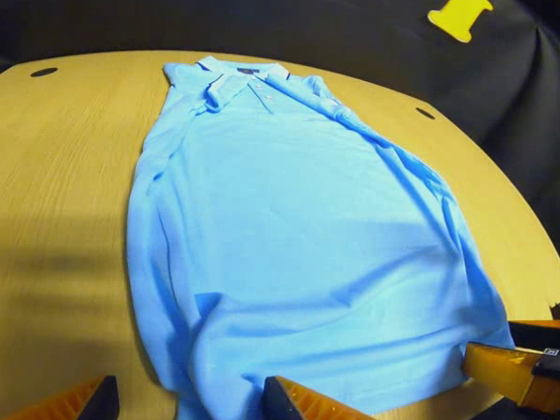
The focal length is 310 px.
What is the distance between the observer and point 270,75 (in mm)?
458

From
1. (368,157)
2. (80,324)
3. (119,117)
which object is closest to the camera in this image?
(80,324)

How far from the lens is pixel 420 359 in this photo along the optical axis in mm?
171

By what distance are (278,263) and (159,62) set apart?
485 millimetres

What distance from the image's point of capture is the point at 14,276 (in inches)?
5.10

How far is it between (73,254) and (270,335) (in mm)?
133

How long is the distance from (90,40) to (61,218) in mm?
557

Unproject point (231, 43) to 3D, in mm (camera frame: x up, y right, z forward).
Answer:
(415, -74, 566)

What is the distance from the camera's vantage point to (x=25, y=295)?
0.124 meters

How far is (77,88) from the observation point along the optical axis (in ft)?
1.101

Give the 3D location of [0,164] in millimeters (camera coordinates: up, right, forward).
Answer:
(65, -253, 195)

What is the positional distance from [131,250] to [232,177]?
0.111 m

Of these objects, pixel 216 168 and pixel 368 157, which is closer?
pixel 216 168

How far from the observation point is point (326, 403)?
10.4 centimetres

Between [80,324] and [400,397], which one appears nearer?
[80,324]

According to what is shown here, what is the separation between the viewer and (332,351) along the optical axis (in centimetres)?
15.7

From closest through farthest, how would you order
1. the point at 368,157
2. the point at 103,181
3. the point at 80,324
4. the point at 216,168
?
1. the point at 80,324
2. the point at 103,181
3. the point at 216,168
4. the point at 368,157

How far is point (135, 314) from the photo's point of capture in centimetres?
14.1

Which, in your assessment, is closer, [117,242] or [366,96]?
[117,242]

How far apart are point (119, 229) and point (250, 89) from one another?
0.315 meters

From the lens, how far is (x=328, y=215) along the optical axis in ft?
0.802

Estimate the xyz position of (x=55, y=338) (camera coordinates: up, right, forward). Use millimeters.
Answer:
(-75, -116, 114)

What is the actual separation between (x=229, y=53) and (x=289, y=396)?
2.279 ft
